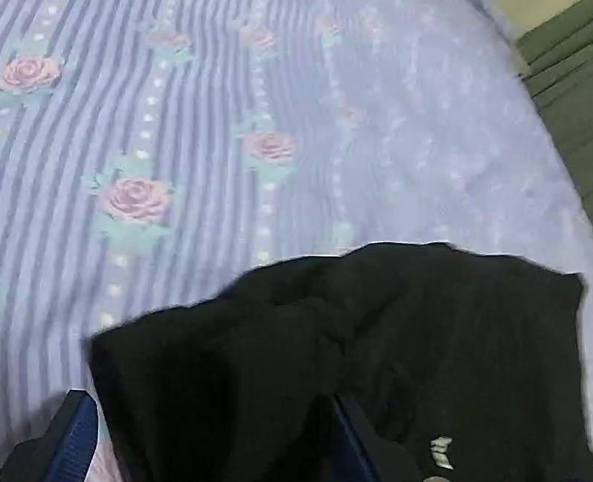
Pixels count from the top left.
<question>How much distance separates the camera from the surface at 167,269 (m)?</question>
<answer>0.147 m</answer>
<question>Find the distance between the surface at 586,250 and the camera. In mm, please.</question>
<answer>669 mm</answer>
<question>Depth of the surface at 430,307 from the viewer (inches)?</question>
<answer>8.0 in</answer>
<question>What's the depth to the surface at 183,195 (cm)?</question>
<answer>16.1 cm</answer>
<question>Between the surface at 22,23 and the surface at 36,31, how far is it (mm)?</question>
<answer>7 mm</answer>
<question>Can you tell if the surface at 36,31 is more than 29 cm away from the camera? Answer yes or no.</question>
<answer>no</answer>
